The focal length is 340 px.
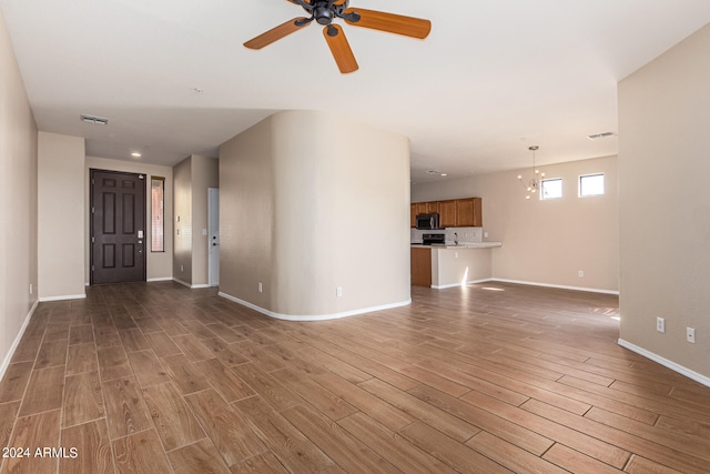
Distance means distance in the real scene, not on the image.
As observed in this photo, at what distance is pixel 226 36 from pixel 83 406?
114 inches

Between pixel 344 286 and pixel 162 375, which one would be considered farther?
pixel 344 286

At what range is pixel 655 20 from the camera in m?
2.59

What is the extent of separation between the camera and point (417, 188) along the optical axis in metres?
10.7

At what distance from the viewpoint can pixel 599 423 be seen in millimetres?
2064

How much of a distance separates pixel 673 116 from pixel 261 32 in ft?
11.6

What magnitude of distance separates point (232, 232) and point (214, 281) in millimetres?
2020

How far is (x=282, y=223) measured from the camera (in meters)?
4.65

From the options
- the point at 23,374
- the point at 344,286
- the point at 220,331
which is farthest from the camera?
the point at 344,286

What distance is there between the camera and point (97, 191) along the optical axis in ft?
24.2

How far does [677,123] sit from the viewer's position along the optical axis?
2908 mm

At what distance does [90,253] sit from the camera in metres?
7.31

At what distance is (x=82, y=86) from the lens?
3.74 meters

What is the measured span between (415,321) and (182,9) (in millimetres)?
3987

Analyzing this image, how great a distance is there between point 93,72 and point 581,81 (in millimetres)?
4974

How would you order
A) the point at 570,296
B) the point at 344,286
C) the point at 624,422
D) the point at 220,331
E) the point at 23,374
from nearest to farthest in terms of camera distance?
the point at 624,422 → the point at 23,374 → the point at 220,331 → the point at 344,286 → the point at 570,296

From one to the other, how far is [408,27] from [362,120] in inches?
113

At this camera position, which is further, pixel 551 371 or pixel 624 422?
pixel 551 371

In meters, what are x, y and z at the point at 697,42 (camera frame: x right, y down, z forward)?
(2.71, -1.54, 2.73)

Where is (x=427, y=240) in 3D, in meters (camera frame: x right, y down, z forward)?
(2.07, 0.09, 9.79)

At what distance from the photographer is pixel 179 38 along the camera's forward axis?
283cm

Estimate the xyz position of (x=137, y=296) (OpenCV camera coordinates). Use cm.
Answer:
(-386, 106, 609)

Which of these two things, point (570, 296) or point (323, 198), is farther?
point (570, 296)
